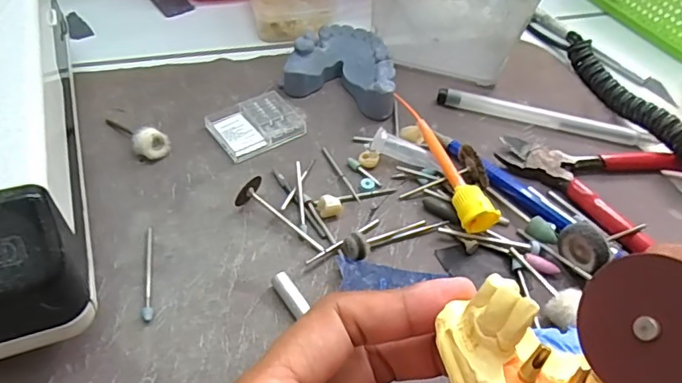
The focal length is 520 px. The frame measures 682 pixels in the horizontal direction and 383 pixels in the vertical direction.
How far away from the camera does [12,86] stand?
0.187 metres

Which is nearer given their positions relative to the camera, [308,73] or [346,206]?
[346,206]

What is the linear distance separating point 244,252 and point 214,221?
0.072ft

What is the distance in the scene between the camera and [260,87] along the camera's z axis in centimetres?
30.4

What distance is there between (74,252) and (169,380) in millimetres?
58

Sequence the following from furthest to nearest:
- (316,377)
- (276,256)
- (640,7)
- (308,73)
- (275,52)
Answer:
1. (640,7)
2. (275,52)
3. (308,73)
4. (276,256)
5. (316,377)

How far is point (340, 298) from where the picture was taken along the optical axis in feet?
0.516

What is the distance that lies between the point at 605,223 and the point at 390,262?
11.0 cm

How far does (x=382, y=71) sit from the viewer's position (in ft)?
0.936

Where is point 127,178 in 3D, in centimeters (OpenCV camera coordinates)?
(-10.3, -0.6, 25.1)

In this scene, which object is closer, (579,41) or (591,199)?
(591,199)

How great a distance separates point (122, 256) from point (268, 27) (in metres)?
0.181

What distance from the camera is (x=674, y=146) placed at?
0.905ft

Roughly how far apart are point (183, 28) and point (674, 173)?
308 millimetres

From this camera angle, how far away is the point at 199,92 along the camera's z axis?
0.976 ft

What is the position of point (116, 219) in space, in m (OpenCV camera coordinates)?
(-0.101, 0.013, 0.234)

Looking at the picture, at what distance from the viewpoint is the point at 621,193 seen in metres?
0.274

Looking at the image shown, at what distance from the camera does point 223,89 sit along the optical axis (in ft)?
0.988

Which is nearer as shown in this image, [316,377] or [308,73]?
[316,377]

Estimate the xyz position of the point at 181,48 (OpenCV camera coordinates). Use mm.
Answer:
(-102, -91, 330)

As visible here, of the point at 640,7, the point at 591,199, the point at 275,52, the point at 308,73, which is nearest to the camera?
the point at 591,199

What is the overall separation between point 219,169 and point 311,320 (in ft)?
0.423

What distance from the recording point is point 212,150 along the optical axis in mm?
269
